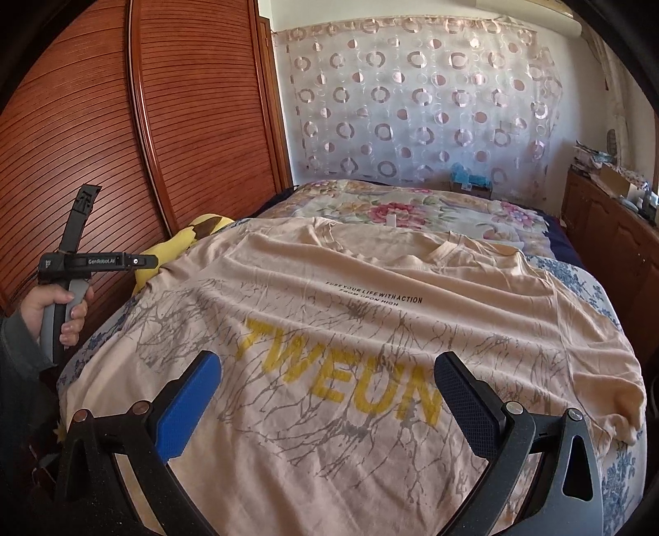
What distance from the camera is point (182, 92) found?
0.647 meters

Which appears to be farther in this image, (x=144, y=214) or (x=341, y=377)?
(x=144, y=214)

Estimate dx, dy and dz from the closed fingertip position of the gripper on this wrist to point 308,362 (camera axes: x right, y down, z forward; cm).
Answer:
(-2.4, 5.9, 17.2)

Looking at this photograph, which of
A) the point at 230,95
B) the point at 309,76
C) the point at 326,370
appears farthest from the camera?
the point at 309,76

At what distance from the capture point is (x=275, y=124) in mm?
1183

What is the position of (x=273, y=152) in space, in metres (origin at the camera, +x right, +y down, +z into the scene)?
(-0.285, -0.694, 1.228)

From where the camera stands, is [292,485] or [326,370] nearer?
[292,485]

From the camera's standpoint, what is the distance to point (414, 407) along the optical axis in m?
0.237

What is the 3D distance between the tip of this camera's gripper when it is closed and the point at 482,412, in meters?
0.080

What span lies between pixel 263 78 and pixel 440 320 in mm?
1365

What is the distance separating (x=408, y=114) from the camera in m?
1.525

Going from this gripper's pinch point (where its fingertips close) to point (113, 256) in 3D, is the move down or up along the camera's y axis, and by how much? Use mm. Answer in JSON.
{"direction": "up", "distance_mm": 75}

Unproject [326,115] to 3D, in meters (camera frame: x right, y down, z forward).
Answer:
(-0.003, -1.355, 1.770)

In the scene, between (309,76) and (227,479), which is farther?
(309,76)

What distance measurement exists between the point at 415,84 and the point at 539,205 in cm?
129.3

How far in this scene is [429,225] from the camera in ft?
3.388

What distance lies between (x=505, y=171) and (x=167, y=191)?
2056mm

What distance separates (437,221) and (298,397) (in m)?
1.024

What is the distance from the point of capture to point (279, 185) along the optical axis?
1338 mm

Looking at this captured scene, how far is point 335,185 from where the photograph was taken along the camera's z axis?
1437mm

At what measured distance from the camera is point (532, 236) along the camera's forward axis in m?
0.897

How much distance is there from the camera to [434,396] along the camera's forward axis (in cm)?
23.9

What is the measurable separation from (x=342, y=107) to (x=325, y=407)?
207.5 centimetres

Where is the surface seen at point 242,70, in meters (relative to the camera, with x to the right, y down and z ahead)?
(-0.395, -0.994, 0.849)

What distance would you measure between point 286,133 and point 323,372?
7.425 feet

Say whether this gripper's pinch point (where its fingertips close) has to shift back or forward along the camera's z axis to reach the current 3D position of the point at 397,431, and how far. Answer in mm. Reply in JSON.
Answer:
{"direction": "forward", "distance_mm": 92}

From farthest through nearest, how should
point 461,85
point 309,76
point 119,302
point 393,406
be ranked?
point 309,76, point 461,85, point 119,302, point 393,406
